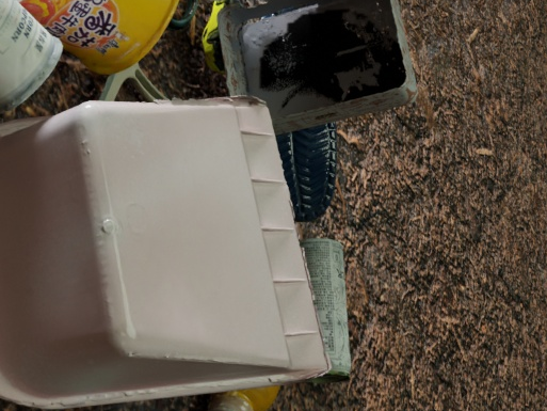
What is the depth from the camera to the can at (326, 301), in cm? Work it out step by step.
Opposite edges: (322, 238), (334, 381)
Physical size across the view ≈ 15.3 cm
Apparent size = √((334 − 322)² + (381 − 238)²) = 144 px
Focal length ≈ 980 px
Depth = focal length × physical size / apparent size = 980 × 15.3 / 144 = 104.1 cm
